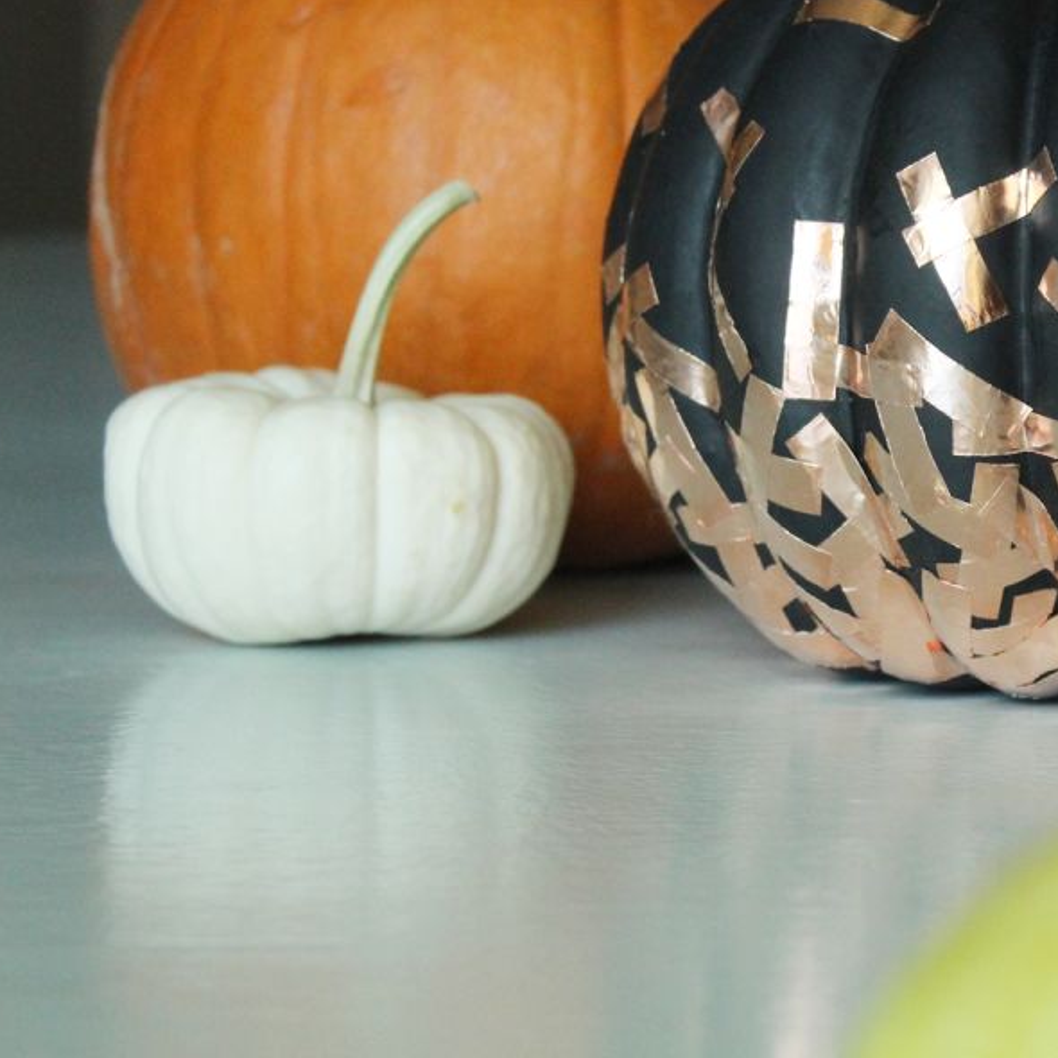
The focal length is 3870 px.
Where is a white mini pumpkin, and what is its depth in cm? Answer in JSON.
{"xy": [338, 488], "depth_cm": 69.8}
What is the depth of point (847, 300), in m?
0.64
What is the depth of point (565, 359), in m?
0.80
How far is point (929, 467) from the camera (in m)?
0.63
